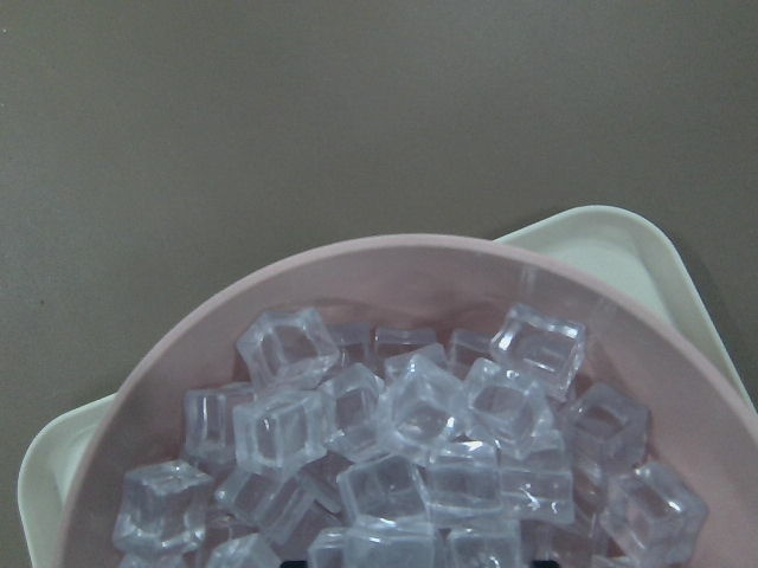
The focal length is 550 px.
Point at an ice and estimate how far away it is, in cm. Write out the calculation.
Position in the image: (164, 497)
Opposite edges: (122, 501), (203, 515)
Size in the image = √((203 - 122)² + (515 - 501)²) = 82 px
True size ≈ 2.5 cm
Distance = focal length × true size / size in the image = 550 × 2.5 / 82 = 16.8 cm
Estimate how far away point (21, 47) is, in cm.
30.0
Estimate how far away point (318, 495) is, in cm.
18.1
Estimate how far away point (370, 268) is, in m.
0.17
